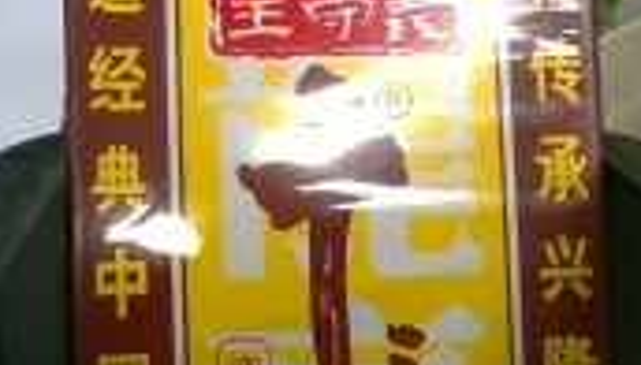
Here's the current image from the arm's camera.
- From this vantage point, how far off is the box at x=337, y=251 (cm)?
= 8.0
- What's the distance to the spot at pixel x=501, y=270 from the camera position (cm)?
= 8.2
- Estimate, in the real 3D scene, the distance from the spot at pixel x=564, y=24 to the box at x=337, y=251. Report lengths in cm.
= 3.4
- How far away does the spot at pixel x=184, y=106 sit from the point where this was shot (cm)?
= 8.1
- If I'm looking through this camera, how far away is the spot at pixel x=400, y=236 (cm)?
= 8.1
